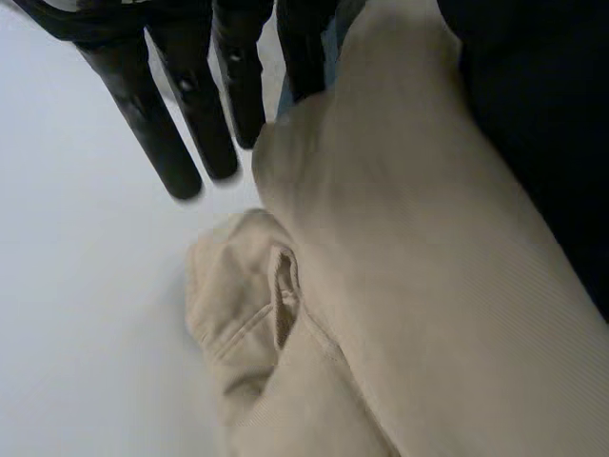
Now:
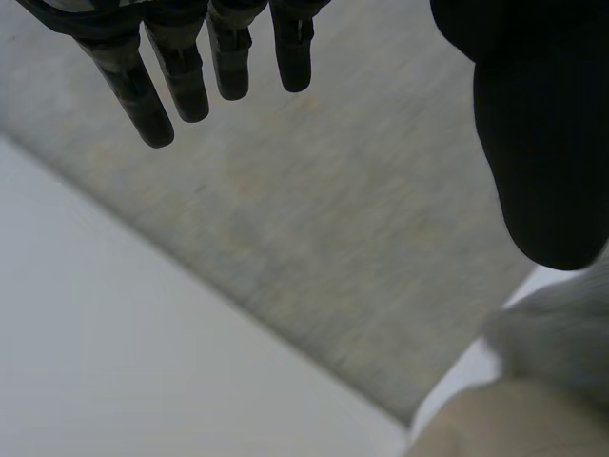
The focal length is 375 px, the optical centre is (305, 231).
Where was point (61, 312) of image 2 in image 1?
out of view
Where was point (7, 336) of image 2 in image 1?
out of view
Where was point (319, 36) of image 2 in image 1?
out of view
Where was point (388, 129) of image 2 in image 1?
out of view
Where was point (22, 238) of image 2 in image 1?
out of view
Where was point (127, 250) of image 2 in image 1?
[43, 53]
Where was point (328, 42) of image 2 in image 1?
out of view
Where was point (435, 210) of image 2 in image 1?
out of view
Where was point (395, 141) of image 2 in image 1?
out of view
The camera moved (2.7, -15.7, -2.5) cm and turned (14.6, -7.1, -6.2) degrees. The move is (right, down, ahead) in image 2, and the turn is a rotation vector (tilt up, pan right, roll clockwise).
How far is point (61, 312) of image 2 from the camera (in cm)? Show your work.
Same point in image 1: out of view, so can't triangulate
Depth by eye ~ 54.2 cm
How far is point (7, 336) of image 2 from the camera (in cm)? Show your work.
Same point in image 1: out of view, so can't triangulate
Depth by eye ~ 52.9 cm
